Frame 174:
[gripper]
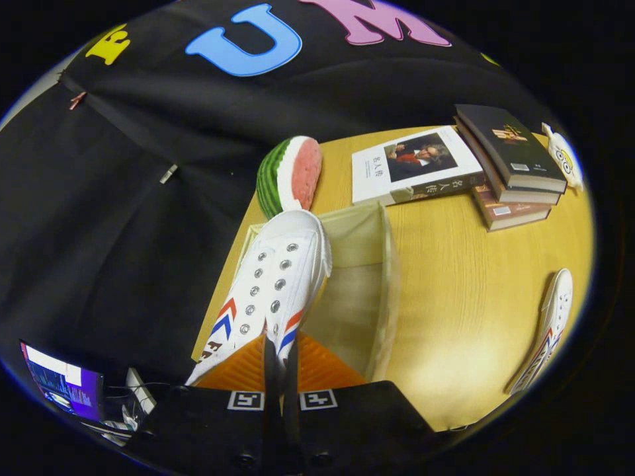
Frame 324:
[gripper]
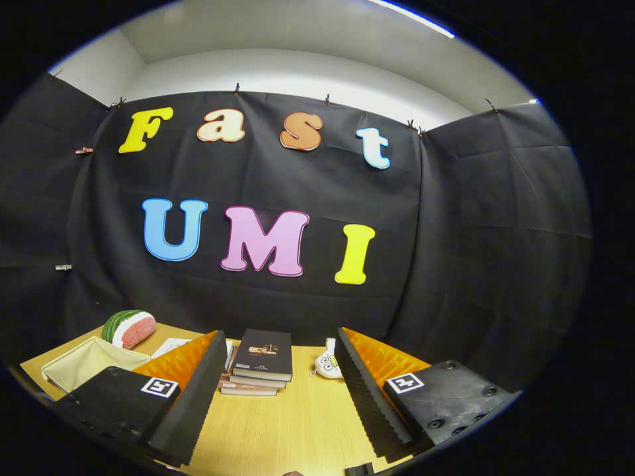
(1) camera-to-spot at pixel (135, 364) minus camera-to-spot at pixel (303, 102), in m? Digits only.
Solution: -0.665
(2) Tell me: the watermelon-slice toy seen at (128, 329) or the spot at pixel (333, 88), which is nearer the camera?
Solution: watermelon-slice toy seen at (128, 329)
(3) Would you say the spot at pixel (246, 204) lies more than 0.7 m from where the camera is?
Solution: Yes
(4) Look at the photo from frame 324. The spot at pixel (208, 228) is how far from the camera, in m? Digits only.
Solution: 0.883
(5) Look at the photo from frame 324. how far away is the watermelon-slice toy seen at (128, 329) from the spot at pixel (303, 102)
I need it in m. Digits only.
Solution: 1.416
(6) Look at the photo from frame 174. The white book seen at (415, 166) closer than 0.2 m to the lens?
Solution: No
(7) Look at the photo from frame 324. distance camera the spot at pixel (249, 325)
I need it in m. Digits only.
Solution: 0.914
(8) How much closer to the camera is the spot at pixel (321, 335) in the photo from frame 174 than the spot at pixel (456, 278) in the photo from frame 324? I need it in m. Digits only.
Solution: 0.500
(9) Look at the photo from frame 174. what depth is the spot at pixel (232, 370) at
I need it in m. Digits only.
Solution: 0.082
